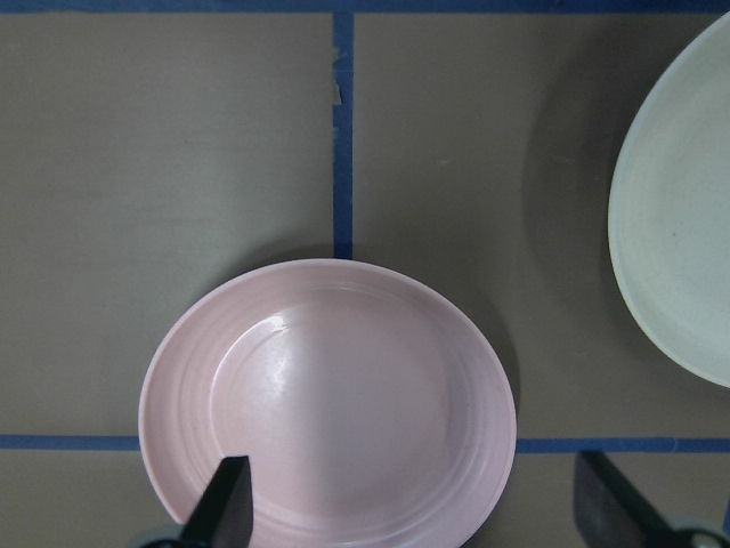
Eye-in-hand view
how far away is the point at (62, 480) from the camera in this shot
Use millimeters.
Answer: 314 millimeters, roughly.
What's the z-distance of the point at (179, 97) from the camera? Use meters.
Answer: About 0.259 meters.
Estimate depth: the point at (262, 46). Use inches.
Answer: That's 9.9 inches.
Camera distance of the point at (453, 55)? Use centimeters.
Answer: Close to 24.9 centimeters.
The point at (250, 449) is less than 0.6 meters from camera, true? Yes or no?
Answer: yes
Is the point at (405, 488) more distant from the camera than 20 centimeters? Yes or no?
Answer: yes
